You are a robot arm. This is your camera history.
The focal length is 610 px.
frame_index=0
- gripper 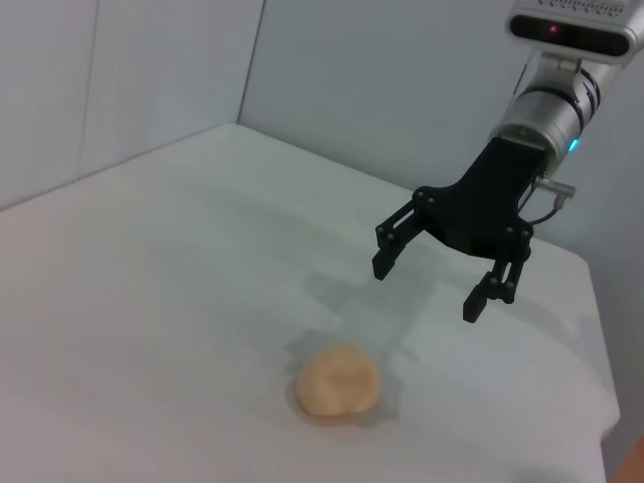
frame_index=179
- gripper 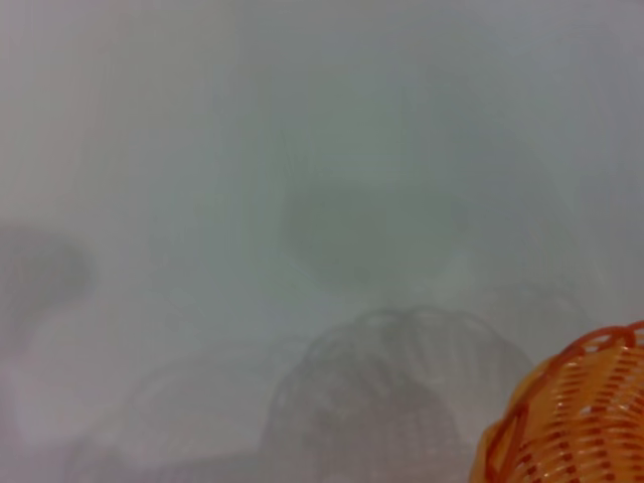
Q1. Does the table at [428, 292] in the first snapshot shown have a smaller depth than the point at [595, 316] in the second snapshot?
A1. no

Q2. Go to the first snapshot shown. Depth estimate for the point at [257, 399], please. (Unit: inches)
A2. 17.7

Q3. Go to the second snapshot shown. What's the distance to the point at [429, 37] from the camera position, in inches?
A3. 16.0

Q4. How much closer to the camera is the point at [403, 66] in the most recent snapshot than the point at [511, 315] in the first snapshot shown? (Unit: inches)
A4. 11.8

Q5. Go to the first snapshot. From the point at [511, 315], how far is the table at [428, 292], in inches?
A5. 3.8

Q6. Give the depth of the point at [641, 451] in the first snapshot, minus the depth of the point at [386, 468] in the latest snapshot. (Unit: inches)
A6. 25.1

